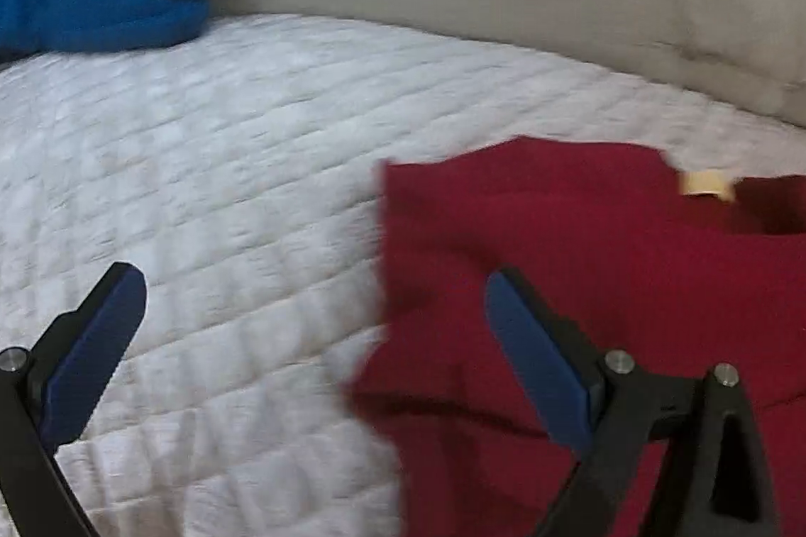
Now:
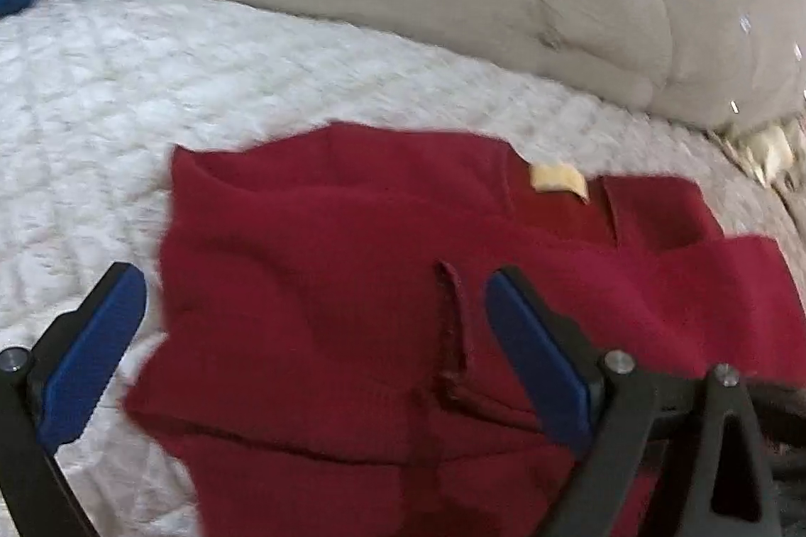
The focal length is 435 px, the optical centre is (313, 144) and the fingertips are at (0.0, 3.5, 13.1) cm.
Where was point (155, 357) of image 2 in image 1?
[378, 346]
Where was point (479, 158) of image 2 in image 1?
[639, 167]
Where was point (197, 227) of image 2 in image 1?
[412, 231]
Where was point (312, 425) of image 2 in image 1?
[516, 404]
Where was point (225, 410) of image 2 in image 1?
[445, 385]
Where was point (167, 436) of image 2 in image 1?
[381, 418]
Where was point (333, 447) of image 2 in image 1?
[532, 419]
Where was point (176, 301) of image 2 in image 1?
[395, 297]
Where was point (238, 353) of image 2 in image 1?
[456, 337]
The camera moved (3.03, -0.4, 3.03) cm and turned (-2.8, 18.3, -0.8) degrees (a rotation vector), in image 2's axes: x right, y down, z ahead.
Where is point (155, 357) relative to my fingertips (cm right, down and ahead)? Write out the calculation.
Match in image 1: (378, 346)
Lens distortion: too large to triangulate
Depth ≈ 13.5 cm
Right of the camera ≈ -5.7 cm
Down from the camera ≈ 7.6 cm
Offset = (right, down, depth) − fingertips = (-5.7, 7.6, 13.5) − (0.0, 3.5, 13.1) = (-5.7, 4.1, 0.4) cm
Would the fingertips close on that exact spot? no
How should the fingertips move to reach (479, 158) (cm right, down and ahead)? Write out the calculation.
Match in image 1: (639, 167)
Lens distortion: too large to triangulate
Depth ≈ 24.6 cm
Right of the camera ≈ 9.9 cm
Down from the camera ≈ 0.8 cm
Offset = (right, down, depth) − fingertips = (9.9, 0.8, 24.6) − (0.0, 3.5, 13.1) = (9.9, -2.7, 11.5) cm
Would the fingertips close on that exact spot? no
